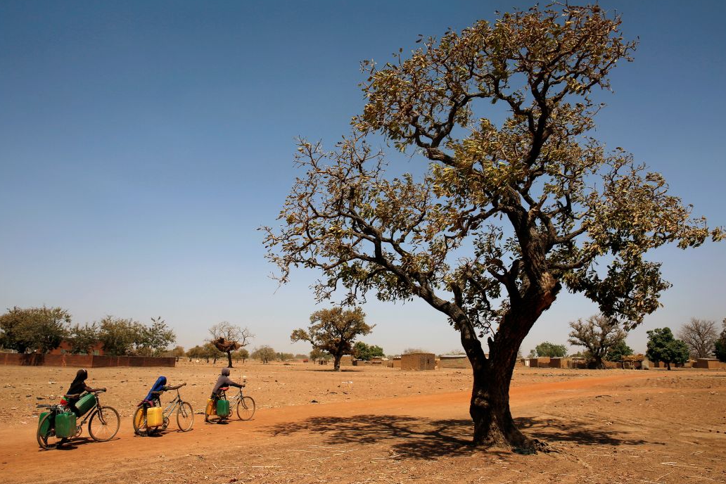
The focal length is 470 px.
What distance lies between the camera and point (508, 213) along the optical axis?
37.3ft

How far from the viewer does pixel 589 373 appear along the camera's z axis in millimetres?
57623

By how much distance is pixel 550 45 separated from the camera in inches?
419

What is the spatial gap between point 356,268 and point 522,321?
5257 mm

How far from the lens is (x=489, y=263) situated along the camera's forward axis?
39.4 feet

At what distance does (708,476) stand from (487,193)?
7.14 m

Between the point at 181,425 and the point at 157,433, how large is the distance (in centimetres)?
99

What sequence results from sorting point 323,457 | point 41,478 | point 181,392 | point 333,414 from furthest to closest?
1. point 181,392
2. point 333,414
3. point 323,457
4. point 41,478

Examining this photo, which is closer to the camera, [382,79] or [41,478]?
[41,478]

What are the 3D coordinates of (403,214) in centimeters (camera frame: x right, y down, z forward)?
(111, -77, 1276)

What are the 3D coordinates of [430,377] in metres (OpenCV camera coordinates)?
(6.67, 13.27, 45.76)

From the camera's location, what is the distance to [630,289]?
38.7 feet

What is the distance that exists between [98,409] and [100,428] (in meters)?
0.51

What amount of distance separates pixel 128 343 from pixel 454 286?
62.3 m

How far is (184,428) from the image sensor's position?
567 inches

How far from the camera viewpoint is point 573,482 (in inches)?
339

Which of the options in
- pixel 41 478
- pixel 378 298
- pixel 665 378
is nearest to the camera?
pixel 41 478

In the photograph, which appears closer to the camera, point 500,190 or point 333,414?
point 500,190

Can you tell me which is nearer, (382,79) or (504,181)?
(504,181)

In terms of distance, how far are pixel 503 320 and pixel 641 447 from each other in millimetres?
5152

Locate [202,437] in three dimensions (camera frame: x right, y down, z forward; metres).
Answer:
(-4.60, 5.61, 13.40)

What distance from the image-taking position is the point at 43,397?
65.8 ft

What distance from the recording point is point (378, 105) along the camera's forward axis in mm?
12411
